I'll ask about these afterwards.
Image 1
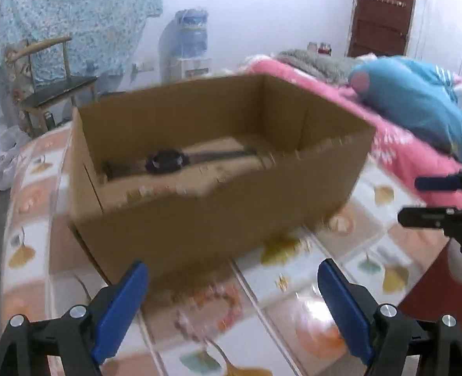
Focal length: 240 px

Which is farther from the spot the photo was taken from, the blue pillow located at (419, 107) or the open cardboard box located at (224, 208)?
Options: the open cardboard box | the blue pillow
the blue pillow
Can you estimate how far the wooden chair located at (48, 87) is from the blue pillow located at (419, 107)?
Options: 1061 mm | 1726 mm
1726 mm
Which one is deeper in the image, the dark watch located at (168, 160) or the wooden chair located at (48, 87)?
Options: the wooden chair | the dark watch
the wooden chair
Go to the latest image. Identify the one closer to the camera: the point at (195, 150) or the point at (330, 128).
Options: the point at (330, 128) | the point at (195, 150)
the point at (330, 128)
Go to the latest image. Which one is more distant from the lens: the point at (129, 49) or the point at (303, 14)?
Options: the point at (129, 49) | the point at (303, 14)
the point at (303, 14)
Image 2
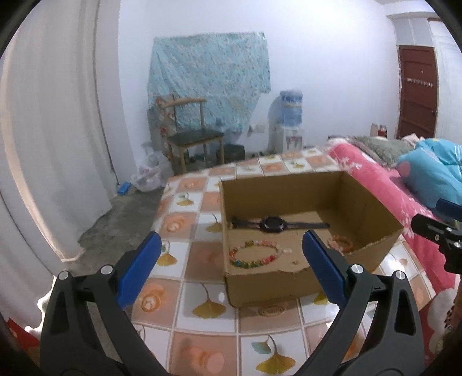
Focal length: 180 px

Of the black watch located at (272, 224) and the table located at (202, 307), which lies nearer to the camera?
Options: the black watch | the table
the table
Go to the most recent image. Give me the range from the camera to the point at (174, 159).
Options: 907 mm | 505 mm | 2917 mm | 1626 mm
1626 mm
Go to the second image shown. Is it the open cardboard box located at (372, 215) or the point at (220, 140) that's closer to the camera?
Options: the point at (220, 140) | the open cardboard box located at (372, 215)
the open cardboard box located at (372, 215)
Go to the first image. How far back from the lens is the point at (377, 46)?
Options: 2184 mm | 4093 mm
2184 mm
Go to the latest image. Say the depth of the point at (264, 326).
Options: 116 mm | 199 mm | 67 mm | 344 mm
199 mm
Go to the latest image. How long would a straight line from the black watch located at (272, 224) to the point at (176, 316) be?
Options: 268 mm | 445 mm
268 mm
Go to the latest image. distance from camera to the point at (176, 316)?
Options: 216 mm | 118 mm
216 mm
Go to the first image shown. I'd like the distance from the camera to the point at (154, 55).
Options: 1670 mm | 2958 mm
1670 mm
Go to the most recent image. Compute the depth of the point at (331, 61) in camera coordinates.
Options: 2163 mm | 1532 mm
1532 mm
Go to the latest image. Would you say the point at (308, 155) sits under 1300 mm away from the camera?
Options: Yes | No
Yes
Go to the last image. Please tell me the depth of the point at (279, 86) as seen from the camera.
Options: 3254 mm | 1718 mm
1718 mm
